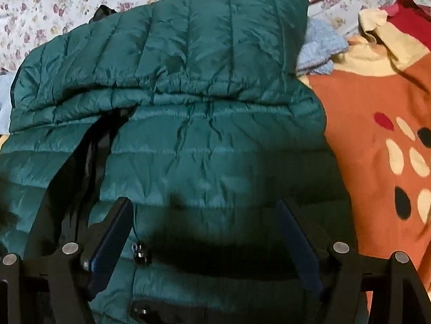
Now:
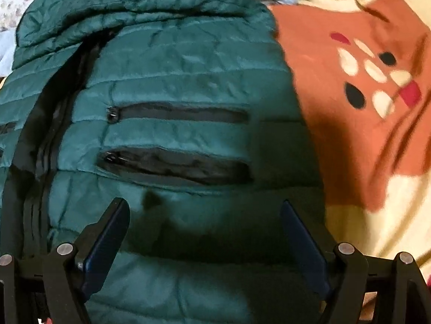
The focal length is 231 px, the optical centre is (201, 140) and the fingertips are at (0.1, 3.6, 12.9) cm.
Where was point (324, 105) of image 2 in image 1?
[376, 223]
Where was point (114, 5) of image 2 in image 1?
[126, 82]
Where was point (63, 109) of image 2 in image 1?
[74, 226]
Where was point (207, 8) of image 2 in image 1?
[246, 96]
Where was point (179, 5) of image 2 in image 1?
[210, 90]
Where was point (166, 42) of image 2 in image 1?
[198, 146]
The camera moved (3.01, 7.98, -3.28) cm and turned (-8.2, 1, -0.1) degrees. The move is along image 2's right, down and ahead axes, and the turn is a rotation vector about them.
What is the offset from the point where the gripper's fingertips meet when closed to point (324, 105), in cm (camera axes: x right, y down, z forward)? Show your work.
In image 1: (376, 223)
Lens distortion: too large to triangulate
Depth: about 17.6 cm
Right of the camera: about 10.6 cm
Down from the camera: about -3.0 cm
Offset = (right, down, depth) - fingertips = (10.6, -3.0, 17.6) - (0.1, 3.6, 12.9) = (10.5, -6.6, 4.7) cm
If I closed now, would that point be between the fingertips? no
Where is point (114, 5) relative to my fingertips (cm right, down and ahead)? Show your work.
In image 1: (126, 82)
Lens distortion: too large to triangulate
Depth: about 23.6 cm
Right of the camera: about -10.7 cm
Down from the camera: about -16.8 cm
Offset = (right, down, depth) - fingertips = (-10.7, -16.8, 23.6) - (0.1, 3.6, 12.9) = (-10.8, -20.4, 10.7) cm
If I closed now, would that point be between the fingertips? no
